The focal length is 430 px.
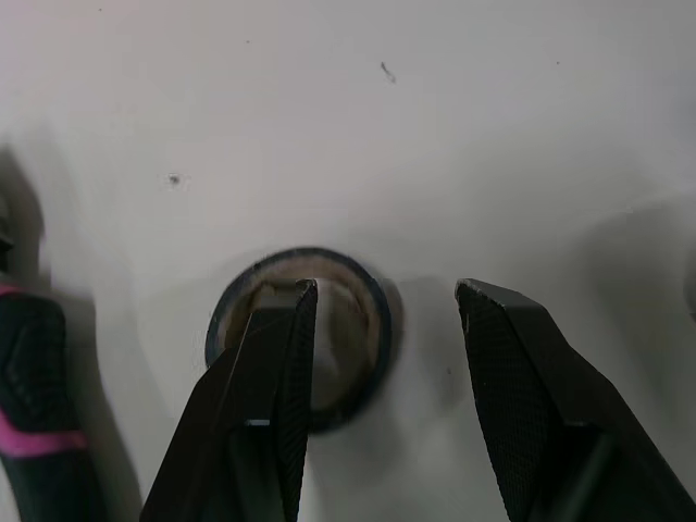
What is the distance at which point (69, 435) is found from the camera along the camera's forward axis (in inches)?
3.89

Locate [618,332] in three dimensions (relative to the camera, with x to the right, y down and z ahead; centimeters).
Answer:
(6.4, 1.7, 10.1)

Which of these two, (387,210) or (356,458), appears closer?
(356,458)

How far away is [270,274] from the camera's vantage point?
0.364ft

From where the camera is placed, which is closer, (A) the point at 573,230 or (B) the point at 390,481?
(B) the point at 390,481

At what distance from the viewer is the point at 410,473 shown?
9.2cm

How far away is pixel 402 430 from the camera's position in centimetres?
9.7

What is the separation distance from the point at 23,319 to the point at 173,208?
4.8 cm

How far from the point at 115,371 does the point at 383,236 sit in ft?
0.259

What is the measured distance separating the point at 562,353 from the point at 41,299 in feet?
0.401

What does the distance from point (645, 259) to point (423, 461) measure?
7.4 cm

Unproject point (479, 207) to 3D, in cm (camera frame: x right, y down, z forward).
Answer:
(3.6, -1.5, 11.9)

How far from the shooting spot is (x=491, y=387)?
78 mm

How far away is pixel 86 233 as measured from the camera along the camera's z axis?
12.9 centimetres

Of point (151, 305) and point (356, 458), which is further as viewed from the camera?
point (151, 305)

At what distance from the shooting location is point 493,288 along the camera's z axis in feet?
0.287

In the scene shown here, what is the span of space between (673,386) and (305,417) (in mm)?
83

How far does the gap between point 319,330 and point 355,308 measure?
0.035 ft

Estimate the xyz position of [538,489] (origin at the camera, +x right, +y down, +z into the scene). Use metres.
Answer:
(0.028, 0.034, 0.063)

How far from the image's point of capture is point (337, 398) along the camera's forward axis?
101 mm

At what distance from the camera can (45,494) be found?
3.59 inches
